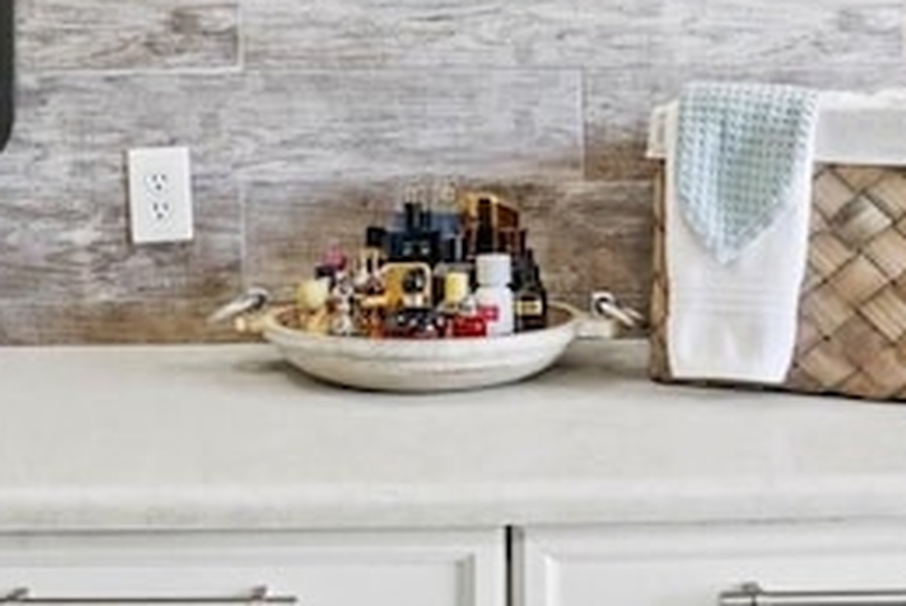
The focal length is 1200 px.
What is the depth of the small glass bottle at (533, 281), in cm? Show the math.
Endpoints: (526, 232), (534, 329)
Actual size ≈ 11.5 cm
Size in the image = √((534 − 526)² + (329 − 232)²) = 97 px
Depth = focal length × actual size / size in the image = 1200 × 11.5 / 97 = 142.3 cm
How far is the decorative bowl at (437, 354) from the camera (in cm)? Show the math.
Endpoints: (259, 336), (578, 331)
Actual size ≈ 34.0 cm
Size in the image = √((578 − 259)² + (336 − 331)²) = 319 px
Depth = focal length × actual size / size in the image = 1200 × 34.0 / 319 = 127.9 cm
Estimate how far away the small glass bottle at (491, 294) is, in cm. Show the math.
Endpoints: (490, 252), (497, 336)
Actual size ≈ 9.6 cm
Size in the image = √((497 − 490)² + (336 − 252)²) = 84 px
Depth = focal length × actual size / size in the image = 1200 × 9.6 / 84 = 137.1 cm
